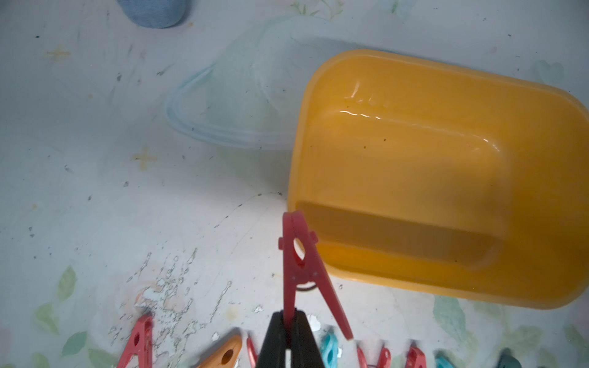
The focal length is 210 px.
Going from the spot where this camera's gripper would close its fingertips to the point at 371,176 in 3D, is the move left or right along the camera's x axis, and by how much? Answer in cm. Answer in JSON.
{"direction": "right", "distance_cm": 8.8}

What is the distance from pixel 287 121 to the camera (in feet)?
0.720

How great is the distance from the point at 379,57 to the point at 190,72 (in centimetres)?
18.4

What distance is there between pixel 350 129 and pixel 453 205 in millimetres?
135

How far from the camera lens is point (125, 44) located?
0.703ft

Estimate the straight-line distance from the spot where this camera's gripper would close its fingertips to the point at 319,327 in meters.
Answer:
0.138

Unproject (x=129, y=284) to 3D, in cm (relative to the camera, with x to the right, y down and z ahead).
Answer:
(-15.4, 8.0, 20.1)

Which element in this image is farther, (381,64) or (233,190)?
(233,190)

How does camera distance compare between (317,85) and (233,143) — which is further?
(233,143)

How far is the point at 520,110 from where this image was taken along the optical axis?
0.184m

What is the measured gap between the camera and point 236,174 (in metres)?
0.213

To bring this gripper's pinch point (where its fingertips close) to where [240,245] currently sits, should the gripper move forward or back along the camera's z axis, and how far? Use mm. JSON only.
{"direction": "forward", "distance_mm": 114}

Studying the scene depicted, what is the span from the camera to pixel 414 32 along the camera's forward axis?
0.236 m

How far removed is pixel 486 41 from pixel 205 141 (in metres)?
0.340

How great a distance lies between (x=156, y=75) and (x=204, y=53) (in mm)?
54

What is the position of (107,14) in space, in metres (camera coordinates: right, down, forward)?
(-0.187, -0.177, 0.215)

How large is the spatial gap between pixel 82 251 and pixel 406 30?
0.406 meters

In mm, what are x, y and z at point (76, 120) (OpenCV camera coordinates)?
(-212, -71, 206)

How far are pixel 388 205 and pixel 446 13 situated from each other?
0.738 ft

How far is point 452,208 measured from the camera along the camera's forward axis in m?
0.222

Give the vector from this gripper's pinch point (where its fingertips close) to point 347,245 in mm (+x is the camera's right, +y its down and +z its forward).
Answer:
(61, -3, 117)

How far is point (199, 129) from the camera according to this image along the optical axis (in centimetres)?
21.4

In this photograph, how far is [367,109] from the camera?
0.215 metres

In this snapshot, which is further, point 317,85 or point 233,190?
point 233,190

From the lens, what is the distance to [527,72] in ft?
0.793
